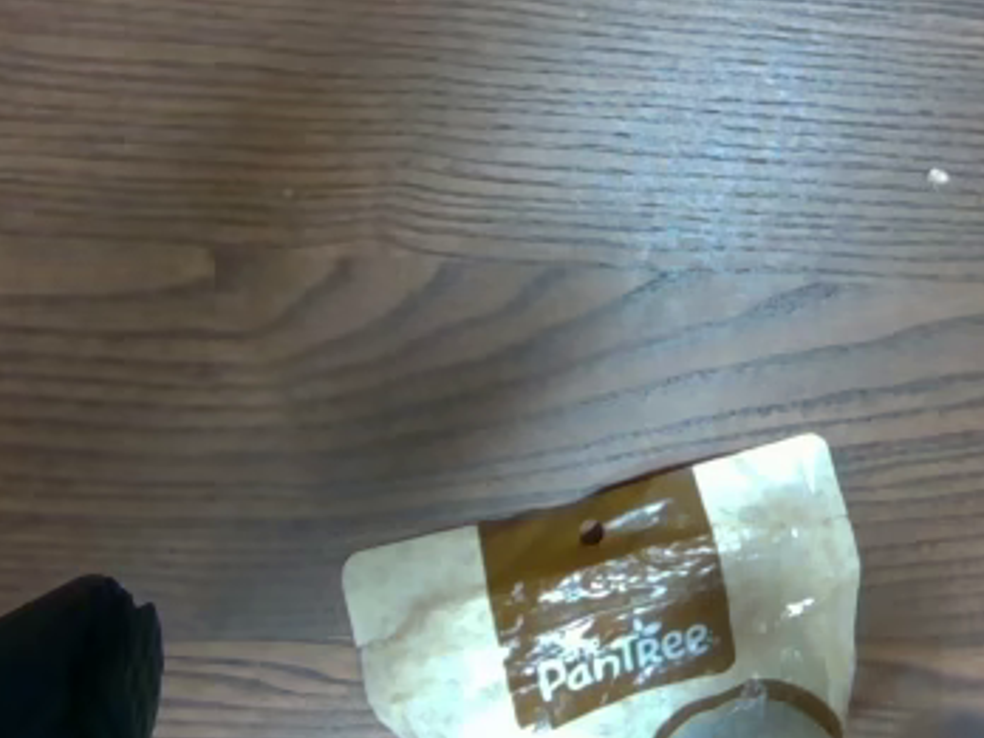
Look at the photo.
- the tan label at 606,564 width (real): 6.8cm
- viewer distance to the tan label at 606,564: 27.4cm
